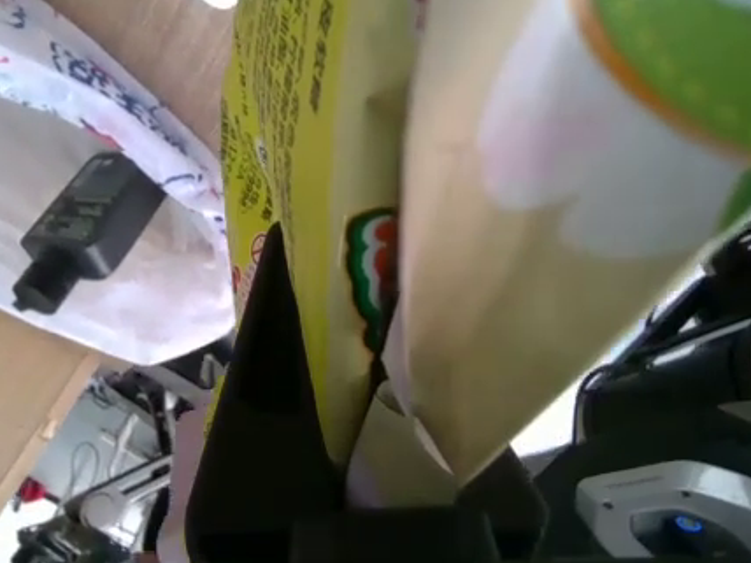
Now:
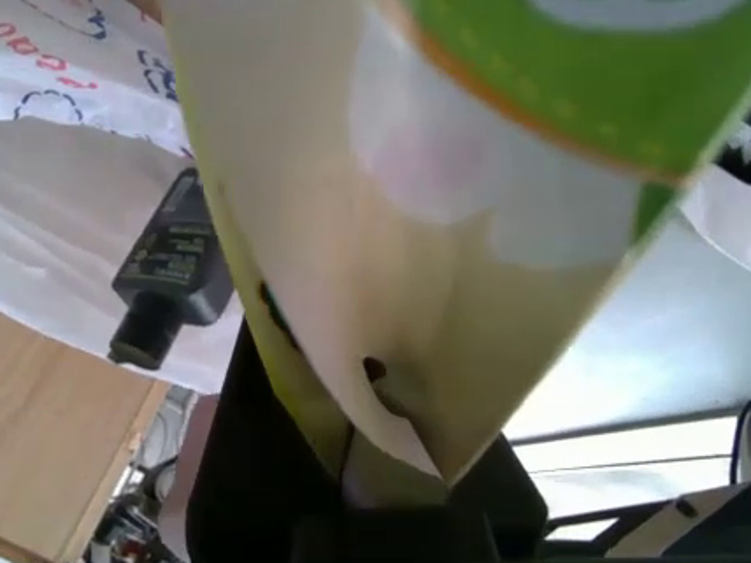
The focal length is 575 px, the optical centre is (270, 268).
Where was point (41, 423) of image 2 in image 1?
out of view
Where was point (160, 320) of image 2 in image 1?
[60, 271]
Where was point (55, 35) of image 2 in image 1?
out of view
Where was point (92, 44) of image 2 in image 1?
[11, 31]
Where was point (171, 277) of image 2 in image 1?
[71, 235]
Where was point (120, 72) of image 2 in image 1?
[33, 54]
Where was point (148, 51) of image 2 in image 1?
[59, 43]
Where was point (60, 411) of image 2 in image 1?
out of view
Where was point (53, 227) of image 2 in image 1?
out of view
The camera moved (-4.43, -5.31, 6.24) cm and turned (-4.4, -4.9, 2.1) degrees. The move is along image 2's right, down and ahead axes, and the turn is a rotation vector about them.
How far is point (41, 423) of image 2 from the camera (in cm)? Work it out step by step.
Same point in image 1: out of view, so can't triangulate
Estimated depth ≈ 63.4 cm
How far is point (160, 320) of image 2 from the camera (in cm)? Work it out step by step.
Same point in image 1: (60, 271)
Lens distortion: small
Corrected for the turn = (60, 271) rotated by (4.4, 4.9, -2.1) degrees = (113, 234)
Parallax in y = 234 - 320 = -86 px
Pixels from centre = 234 - 268 = -34 px
Depth = (focal length * move down - pixels from centre * move ahead) / parallax = (575 * (-5.31) - (-34) * 6.24) / (-86) = (-3053.25 - (-212.16)) / (-86) = -2841.09 / (-86) = 33.0 cm
